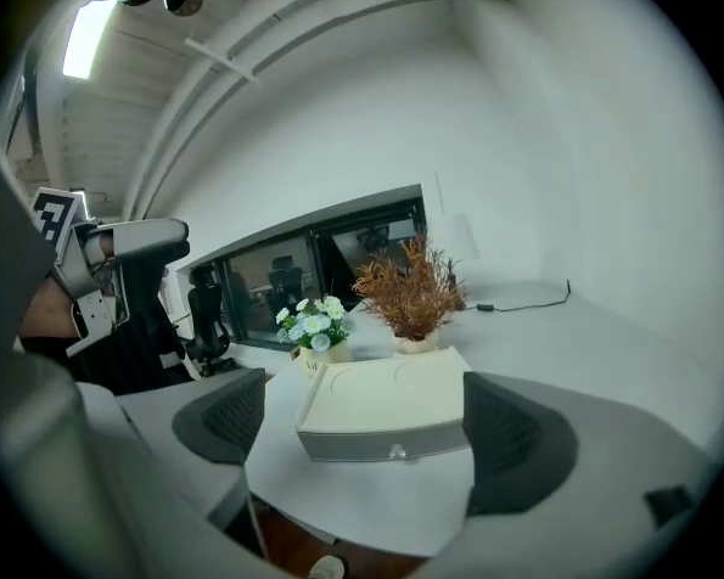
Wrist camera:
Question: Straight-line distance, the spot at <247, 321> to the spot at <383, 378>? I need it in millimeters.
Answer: Around 2494 mm, point to point.

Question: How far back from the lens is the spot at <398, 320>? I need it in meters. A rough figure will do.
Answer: It's 0.32 m away.

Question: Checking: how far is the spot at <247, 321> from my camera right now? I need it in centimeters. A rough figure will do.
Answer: The camera is 219 cm from the spot at <247, 321>.

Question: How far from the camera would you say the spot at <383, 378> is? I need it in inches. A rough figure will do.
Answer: Its depth is about 10 in.

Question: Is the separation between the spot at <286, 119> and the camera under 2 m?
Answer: Yes.

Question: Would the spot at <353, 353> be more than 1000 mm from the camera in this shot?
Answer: No.

